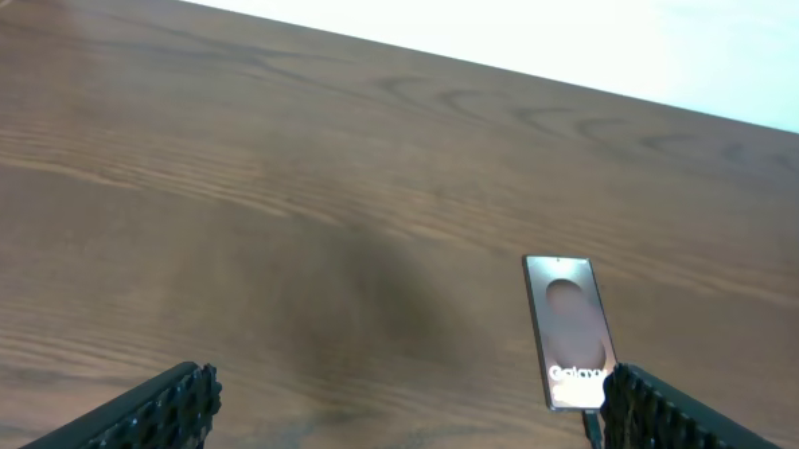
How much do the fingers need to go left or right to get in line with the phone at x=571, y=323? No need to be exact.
Right by 6 inches

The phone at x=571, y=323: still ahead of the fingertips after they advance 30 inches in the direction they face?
No

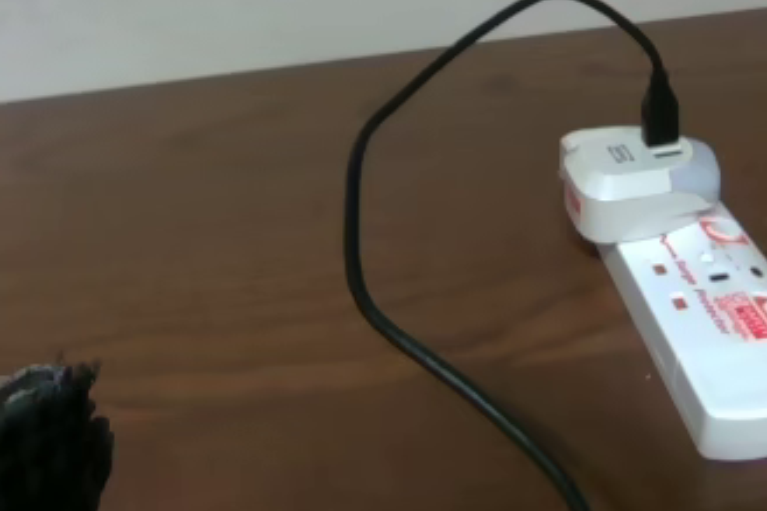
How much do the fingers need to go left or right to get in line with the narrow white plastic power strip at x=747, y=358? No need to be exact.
Right by 4 inches

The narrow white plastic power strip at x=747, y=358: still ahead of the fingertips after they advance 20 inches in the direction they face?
No

